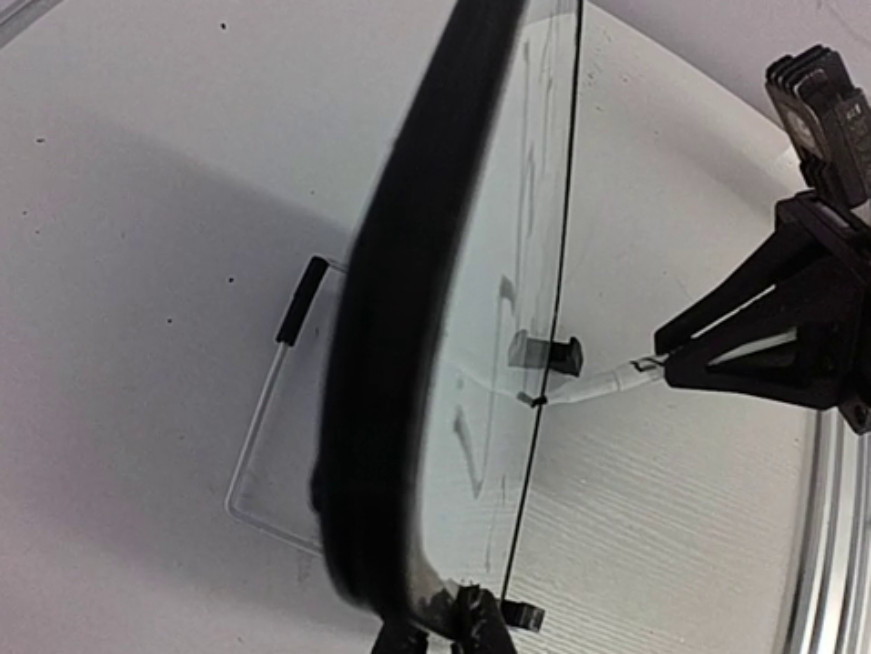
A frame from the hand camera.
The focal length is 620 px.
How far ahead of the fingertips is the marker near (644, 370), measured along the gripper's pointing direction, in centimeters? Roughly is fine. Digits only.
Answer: 14
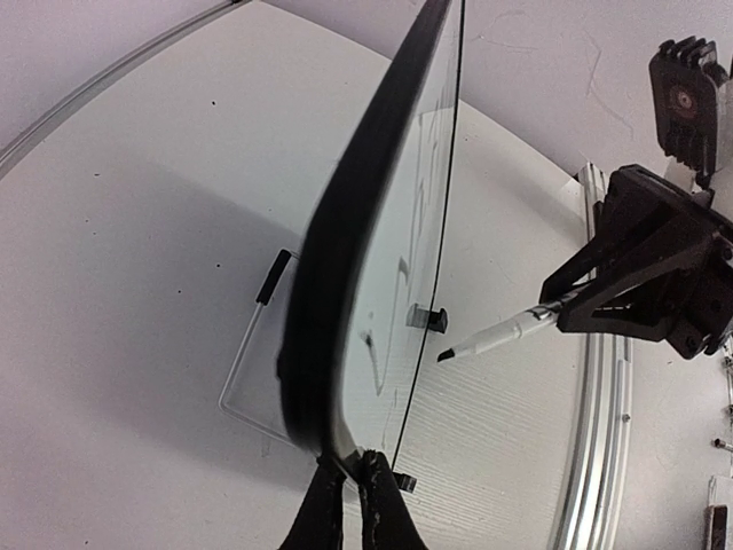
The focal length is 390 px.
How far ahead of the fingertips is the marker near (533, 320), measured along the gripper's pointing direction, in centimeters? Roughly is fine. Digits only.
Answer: 6
